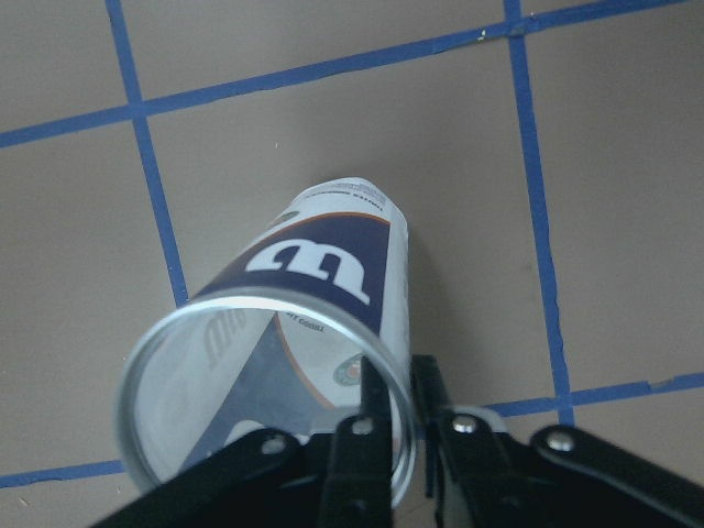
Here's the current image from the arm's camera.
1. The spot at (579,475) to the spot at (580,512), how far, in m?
0.008 m
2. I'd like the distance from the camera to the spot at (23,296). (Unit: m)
0.357 m
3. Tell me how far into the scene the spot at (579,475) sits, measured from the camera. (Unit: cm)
9.6 cm
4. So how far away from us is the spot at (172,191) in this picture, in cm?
33.9 cm
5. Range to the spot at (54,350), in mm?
361 mm
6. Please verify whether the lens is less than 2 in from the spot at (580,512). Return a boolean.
False
